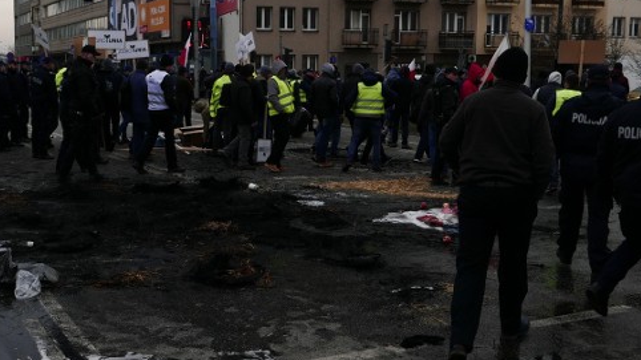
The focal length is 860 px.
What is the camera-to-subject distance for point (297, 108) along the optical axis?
1942 centimetres

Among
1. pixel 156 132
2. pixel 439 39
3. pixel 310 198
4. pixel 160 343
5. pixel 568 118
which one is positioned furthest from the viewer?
pixel 439 39

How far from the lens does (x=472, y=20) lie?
6587cm

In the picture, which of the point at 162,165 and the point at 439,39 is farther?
the point at 439,39

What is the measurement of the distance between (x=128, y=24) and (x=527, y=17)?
55.3 meters

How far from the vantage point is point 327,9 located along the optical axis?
61606 millimetres

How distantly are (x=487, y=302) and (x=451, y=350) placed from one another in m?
1.65

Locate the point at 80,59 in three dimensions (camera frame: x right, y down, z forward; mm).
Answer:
(-3645, -1840, 12868)

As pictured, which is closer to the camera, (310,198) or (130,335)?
(130,335)

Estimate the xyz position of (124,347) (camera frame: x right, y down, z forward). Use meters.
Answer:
(-1.23, 1.06, 5.36)

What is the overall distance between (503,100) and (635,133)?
144cm

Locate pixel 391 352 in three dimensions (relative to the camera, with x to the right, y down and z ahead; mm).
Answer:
(439, 1079, 5468)

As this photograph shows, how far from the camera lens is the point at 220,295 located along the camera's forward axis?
6675 millimetres

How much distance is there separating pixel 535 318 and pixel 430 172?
9331 millimetres

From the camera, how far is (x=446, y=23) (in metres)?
65.4

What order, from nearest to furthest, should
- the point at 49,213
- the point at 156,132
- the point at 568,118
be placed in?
the point at 568,118
the point at 49,213
the point at 156,132

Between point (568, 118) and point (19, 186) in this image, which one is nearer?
point (568, 118)

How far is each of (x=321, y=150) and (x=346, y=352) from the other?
11428 millimetres

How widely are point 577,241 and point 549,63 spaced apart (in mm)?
42970

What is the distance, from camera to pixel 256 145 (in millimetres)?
15773

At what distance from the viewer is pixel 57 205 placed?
10580 mm

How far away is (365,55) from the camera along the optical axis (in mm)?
62937

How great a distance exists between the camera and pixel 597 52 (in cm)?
2099
